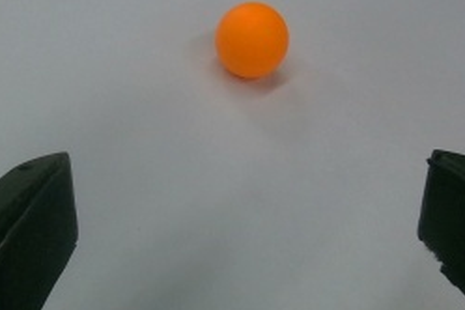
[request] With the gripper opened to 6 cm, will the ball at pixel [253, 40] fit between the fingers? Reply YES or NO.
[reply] YES
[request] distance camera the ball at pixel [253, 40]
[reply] about 21 cm
